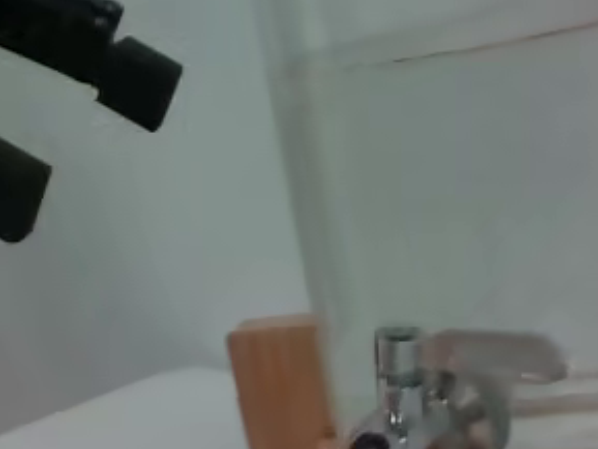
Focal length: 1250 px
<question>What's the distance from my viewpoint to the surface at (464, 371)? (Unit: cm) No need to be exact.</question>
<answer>Approx. 34 cm</answer>
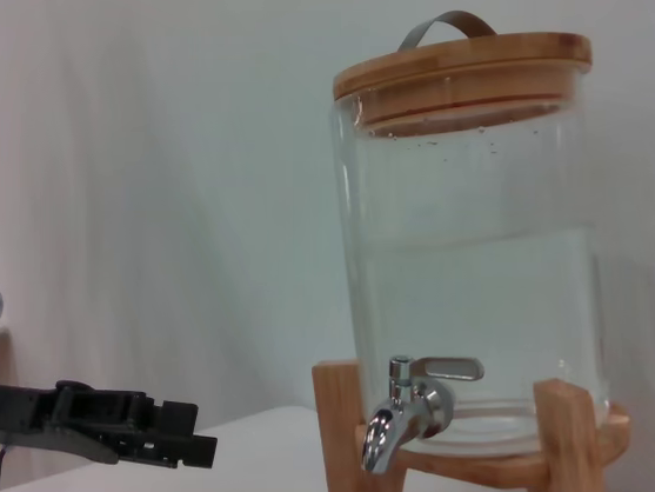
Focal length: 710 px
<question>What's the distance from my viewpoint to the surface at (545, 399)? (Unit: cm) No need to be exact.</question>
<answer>Approx. 36 cm</answer>
